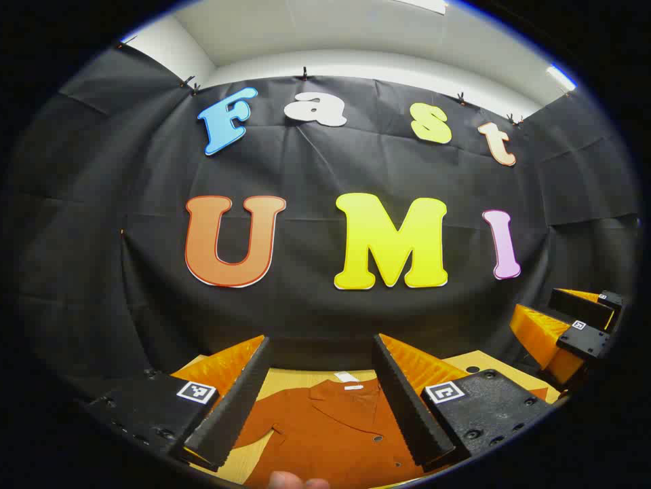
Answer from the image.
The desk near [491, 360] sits 50.9 cm from the camera.
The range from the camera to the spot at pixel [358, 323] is 57.4 cm.
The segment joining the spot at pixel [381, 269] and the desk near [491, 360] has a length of 61.7 cm.
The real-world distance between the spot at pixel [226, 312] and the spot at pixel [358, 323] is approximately 38.9 cm.
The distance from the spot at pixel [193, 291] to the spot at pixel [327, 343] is 44.1 cm.
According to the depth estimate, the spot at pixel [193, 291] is 56.1 cm from the camera.
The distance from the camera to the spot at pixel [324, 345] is 57.5 cm.
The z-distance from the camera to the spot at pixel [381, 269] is 58.9 cm.
